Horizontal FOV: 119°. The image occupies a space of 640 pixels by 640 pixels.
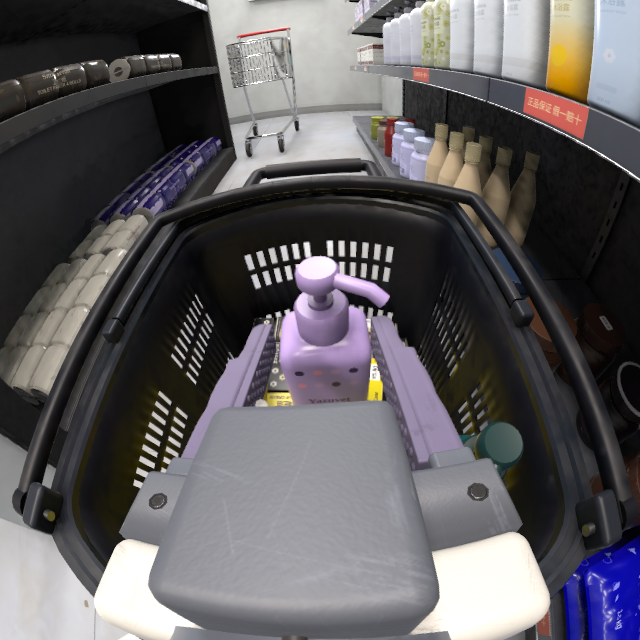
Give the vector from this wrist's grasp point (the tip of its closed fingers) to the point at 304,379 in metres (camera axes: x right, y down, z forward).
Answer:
(-0.012, 0.032, 0.036)

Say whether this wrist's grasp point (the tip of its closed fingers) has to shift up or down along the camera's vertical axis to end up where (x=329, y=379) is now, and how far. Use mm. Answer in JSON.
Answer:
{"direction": "down", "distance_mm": 32}

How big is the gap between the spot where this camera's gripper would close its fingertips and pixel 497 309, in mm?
177

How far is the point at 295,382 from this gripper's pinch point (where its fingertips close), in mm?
56

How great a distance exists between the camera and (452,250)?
348 mm

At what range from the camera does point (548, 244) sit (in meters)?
0.721

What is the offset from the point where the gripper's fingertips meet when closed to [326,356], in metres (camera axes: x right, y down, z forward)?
(0.003, 0.015, 0.023)

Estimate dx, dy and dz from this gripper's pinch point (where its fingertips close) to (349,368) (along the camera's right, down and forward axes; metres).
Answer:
(0.018, 0.023, 0.028)

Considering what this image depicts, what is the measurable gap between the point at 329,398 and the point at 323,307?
0.080 m

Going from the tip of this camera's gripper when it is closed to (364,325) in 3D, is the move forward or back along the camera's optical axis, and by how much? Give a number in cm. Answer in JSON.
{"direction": "forward", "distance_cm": 4.0}

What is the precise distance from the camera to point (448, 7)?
14.08 inches

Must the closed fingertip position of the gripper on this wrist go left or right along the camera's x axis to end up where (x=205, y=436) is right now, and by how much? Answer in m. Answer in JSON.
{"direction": "left", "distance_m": 0.019}

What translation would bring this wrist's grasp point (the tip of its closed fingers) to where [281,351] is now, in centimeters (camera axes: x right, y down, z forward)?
(-2.7, 1.3, 3.2)

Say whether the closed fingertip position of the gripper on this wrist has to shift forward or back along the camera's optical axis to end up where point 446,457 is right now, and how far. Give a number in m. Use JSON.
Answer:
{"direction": "back", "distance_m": 0.099}

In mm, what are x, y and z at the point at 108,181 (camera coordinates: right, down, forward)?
(-1063, -696, 1186)

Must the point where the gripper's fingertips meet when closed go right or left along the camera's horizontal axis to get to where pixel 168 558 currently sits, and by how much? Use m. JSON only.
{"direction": "left", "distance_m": 0.018}

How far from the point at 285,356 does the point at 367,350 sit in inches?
2.07

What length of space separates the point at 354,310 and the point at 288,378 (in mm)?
65

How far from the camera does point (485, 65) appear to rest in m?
0.329

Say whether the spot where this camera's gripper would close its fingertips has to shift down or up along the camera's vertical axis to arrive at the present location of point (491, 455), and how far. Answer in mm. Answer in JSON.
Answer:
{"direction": "down", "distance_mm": 54}
